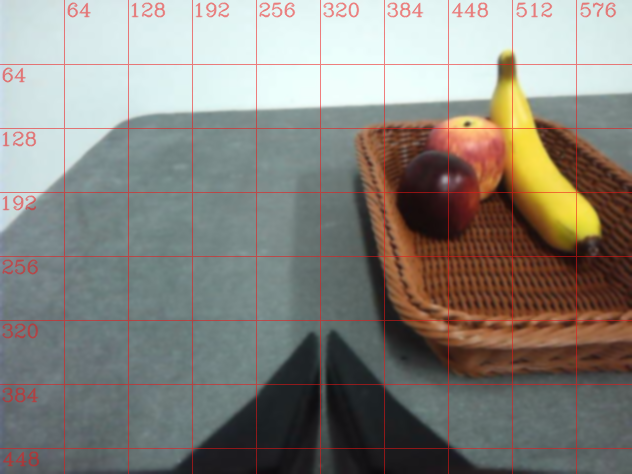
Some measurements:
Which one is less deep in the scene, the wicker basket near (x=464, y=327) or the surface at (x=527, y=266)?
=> Of the wicker basket near (x=464, y=327) and the surface at (x=527, y=266), nearest the camera position is the wicker basket near (x=464, y=327).
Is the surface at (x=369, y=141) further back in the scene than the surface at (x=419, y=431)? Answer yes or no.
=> yes
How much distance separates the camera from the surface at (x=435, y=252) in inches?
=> From the viewpoint of this photo, the surface at (x=435, y=252) is 13.5 inches away.
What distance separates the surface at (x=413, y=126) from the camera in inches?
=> Along the camera's viewing axis, the surface at (x=413, y=126) is 17.4 inches out.
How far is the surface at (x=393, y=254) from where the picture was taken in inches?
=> Measured from the camera, the surface at (x=393, y=254) is 10.2 inches away.
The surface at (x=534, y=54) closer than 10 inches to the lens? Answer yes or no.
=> no
